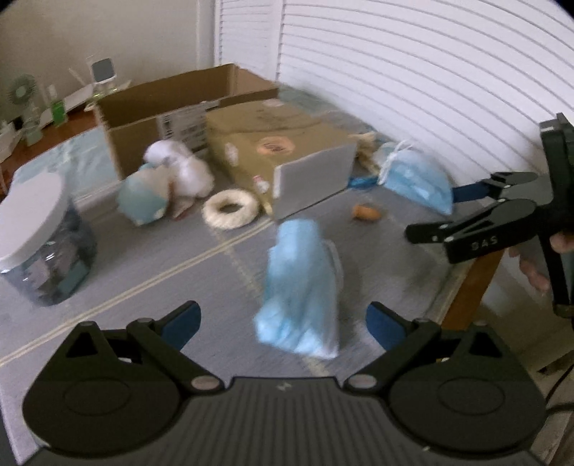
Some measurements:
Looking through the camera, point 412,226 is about 222 millimeters away.
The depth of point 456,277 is 207 millimeters.
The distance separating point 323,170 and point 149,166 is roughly 158 millimeters.
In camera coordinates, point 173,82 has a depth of 328 millimeters.
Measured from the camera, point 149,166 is 217 millimeters away.
